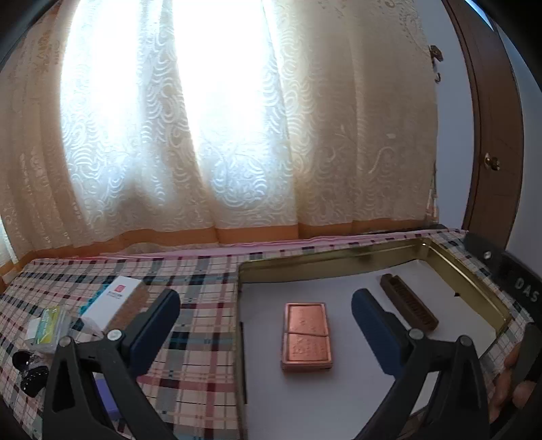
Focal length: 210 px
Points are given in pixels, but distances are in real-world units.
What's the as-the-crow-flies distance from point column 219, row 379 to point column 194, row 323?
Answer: 7.8 cm.
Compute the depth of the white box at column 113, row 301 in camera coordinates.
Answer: 15.8 cm.
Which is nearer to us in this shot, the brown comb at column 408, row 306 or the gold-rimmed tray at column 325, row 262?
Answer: The brown comb.
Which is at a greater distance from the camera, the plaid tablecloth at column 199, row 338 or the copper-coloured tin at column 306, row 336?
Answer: The plaid tablecloth.
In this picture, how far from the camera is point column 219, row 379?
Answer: 14.8 cm.
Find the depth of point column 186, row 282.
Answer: 27.7 cm.
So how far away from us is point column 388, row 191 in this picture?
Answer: 33.7 cm.
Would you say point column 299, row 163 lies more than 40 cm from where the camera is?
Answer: No.
